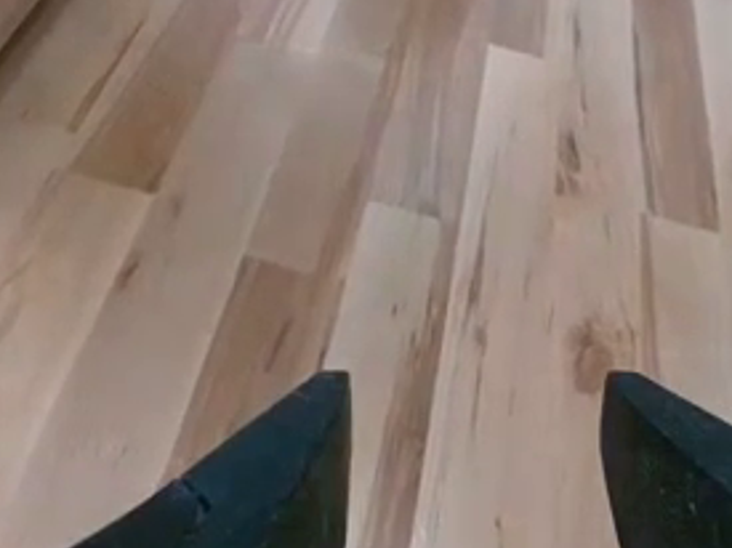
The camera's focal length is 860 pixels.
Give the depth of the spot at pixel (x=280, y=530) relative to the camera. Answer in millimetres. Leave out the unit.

67

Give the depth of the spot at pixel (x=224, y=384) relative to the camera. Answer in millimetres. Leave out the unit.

324

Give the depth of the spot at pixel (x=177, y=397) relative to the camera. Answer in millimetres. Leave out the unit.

318

